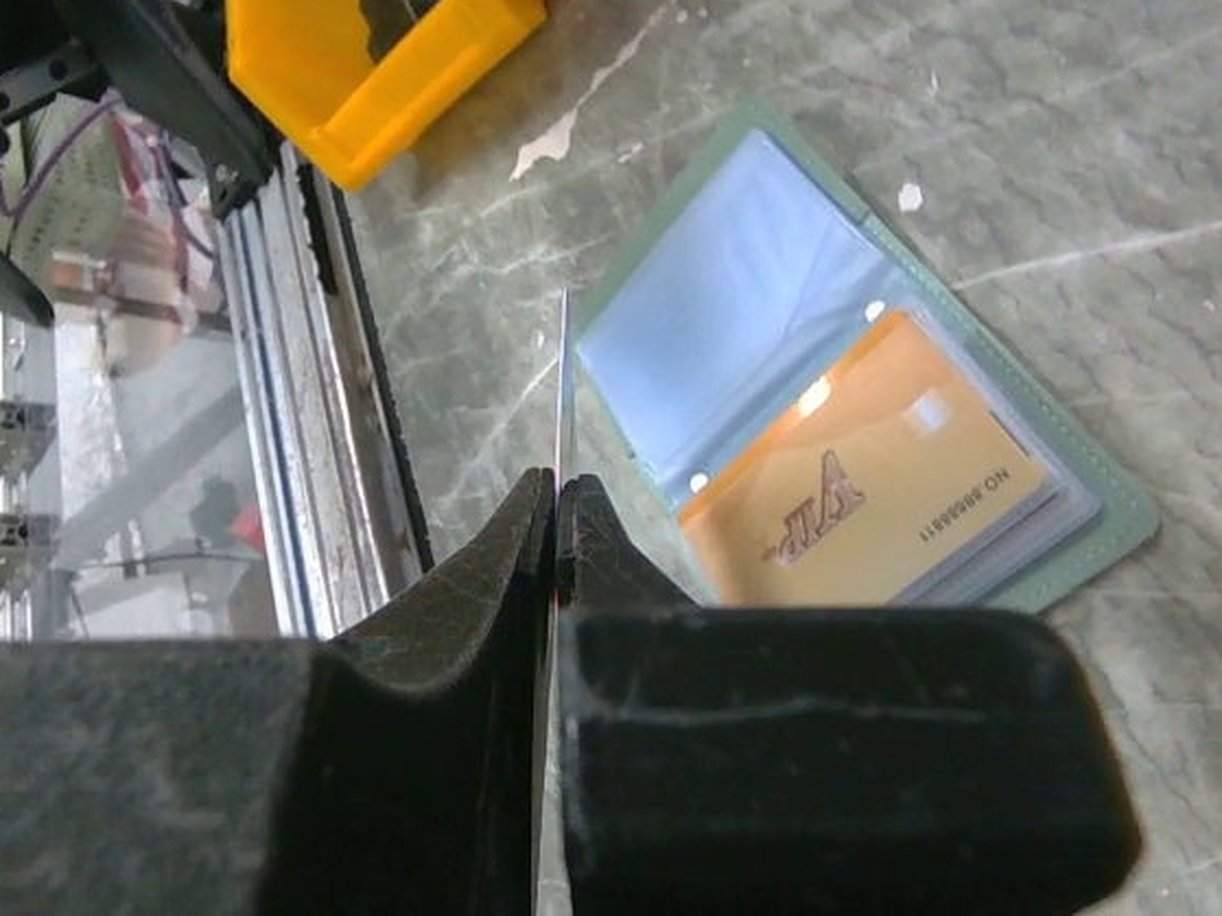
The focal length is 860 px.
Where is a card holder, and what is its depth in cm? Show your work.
Position in the image: (761, 283)
Endpoints: (702, 557), (961, 306)
Size in pixels = sqrt((961 - 702)^2 + (557 - 306)^2) = 361 px
Real size ≈ 9.4 cm
Distance from the camera = focal length * real size / size in pixels = 860 * 9.4 / 361 = 22.4 cm
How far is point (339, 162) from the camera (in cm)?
36.1
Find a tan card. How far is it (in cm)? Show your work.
Position in the image: (888, 466)
Endpoints: (782, 416), (920, 576)
Size in pixels = sqrt((920 - 782)^2 + (576 - 416)^2) = 211 px
Real size ≈ 5.2 cm
Distance from the camera = focal length * real size / size in pixels = 860 * 5.2 / 211 = 21.2 cm
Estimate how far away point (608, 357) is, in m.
0.283
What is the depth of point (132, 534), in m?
0.590
